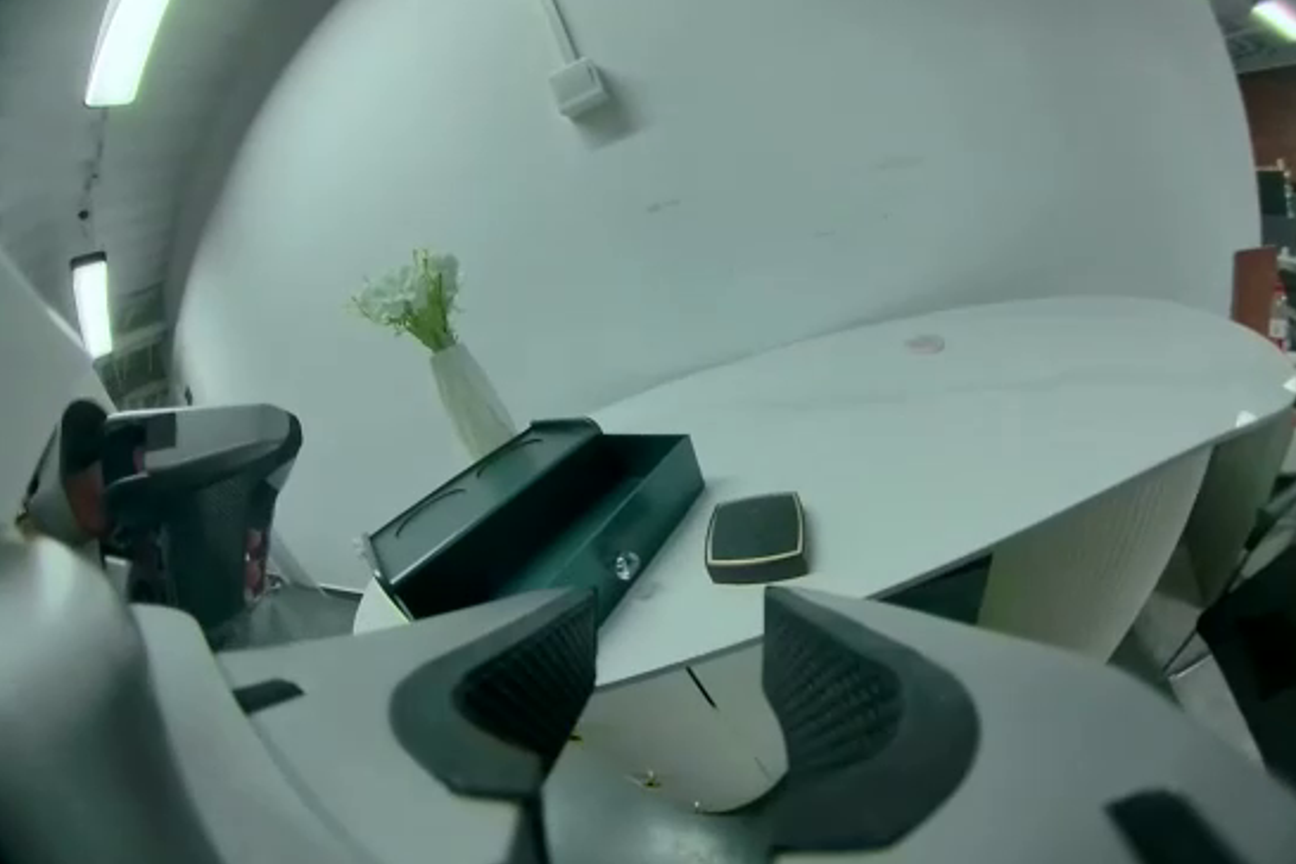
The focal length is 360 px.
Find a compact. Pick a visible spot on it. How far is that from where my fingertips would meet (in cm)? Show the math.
Where the fingertips would meet: pixel (656, 582), depth ~ 10.7 cm
Compact: pixel (756, 537), depth ~ 22.2 cm
Ahead = object depth - fingertip depth = 22.2 - 10.7 = 11.5 cm
Right of the fingertips ~ 5.7 cm
Down from the fingertips ~ 2.7 cm
Straight-line distance = sqrt(ahead**2 + right**2 + down**2) = sqrt(11.5**2 + 5.7**2 + 2.7**2) = 13.1 cm
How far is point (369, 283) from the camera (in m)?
0.317
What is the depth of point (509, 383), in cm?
78.9
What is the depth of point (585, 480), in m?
0.354
